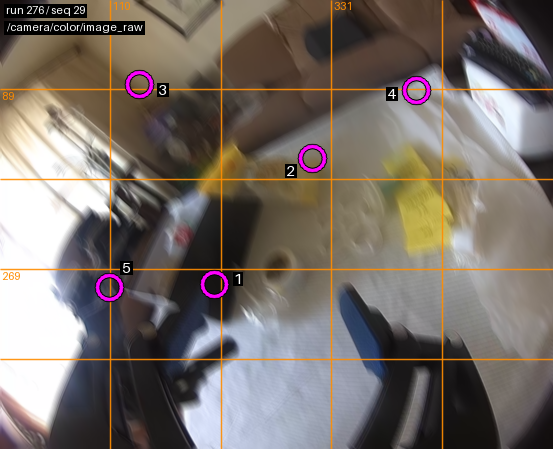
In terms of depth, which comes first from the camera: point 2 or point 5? Point 2.
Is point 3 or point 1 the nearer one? Point 1.
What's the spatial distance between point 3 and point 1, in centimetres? 229.5 cm.
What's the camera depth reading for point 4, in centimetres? 27.7 cm.
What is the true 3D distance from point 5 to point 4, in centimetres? 142.3 cm.
